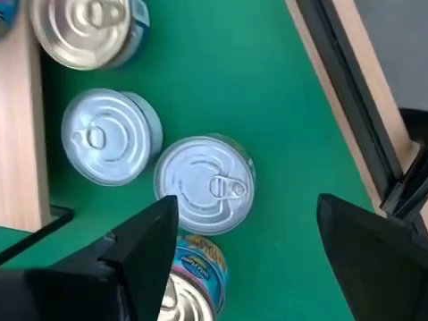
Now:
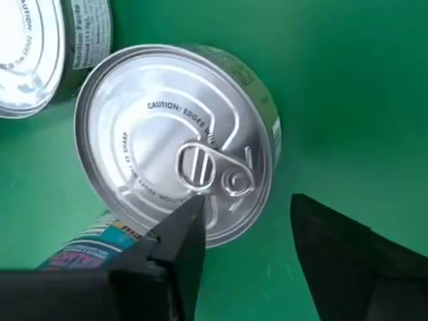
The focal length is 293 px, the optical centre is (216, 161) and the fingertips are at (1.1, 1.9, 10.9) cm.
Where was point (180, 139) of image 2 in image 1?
[208, 176]
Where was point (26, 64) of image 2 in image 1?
[126, 157]
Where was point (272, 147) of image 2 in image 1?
[251, 171]
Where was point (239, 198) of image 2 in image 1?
[240, 199]
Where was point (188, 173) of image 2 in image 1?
[214, 191]
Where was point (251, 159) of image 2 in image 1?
[242, 178]
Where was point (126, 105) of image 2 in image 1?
[180, 166]
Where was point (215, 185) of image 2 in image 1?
[228, 194]
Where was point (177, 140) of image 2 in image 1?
[207, 177]
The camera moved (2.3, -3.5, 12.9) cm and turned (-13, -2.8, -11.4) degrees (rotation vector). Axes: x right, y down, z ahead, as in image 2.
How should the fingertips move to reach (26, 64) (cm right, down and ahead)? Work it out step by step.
Match in image 1: (126, 157)
Lens distortion: small
Corrected for the turn = (126, 157) rotated by (13, 2.8, 11.4) degrees = (148, 73)
Shift in x = 148 - 26 = 122 px
Pixels from centre = 148 - 216 = -68 px
Depth = (focal length * move right - pixels from centre * move ahead) / shift = (293 * 2.3 - (-68) * 12.9) / 122 = (673.9 - (-877.2)) / 122 = 1551.1 / 122 = 12.7 cm
Right of the camera ~ -8.4 cm
Down from the camera ~ -4.3 cm
From the fingertips = (right, down, depth) - fingertips = (-8.4, -4.3, 12.7) - (1.1, 1.9, 10.9) = (-9.5, -6.2, 1.8) cm
Would the fingertips close on that exact spot? no
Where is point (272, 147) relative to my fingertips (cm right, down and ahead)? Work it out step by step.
Match in image 1: (251, 171)
Lens distortion: small
Corrected for the turn = (251, 171) rotated by (13, 2.8, 11.4) degrees = (270, 112)
Shift in y = 112 - 147 = -35 px
Pixels from centre = 112 - 161 = -49 px
Depth = (focal length * move down - pixels from centre * move ahead) / shift = (293 * (-3.5) - (-49) * 12.9) / (-35) = (-1025.5 - (-632.1)) / (-35) = -393.4 / (-35) = 11.2 cm
Right of the camera = (x - centre x) * depth / focal length = (272 - 216) * 11.2 / 293 = 2.1 cm
Down from the camera = (y - centre y) * depth / focal length = (147 - 161) * 11.2 / 293 = -0.5 cm
From the fingertips = (right, down, depth) - fingertips = (2.1, -0.5, 11.2) - (1.1, 1.9, 10.9) = (1.0, -2.4, 0.3) cm
Would the fingertips close on that exact spot? no
